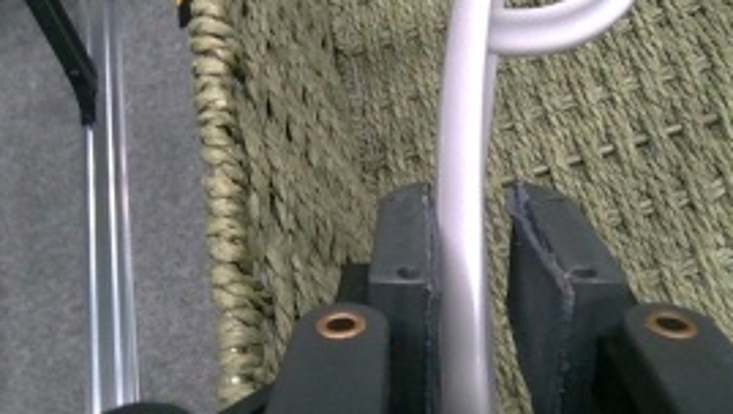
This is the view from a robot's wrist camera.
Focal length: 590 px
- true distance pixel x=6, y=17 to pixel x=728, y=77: 1426 mm
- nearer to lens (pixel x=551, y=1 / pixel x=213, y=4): pixel x=213, y=4
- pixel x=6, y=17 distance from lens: 1274 mm
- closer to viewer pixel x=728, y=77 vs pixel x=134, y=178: pixel x=728, y=77
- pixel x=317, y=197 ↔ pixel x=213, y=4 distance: 55 mm
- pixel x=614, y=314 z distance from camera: 75 mm
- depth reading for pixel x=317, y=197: 158 mm
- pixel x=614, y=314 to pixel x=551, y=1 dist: 188 mm
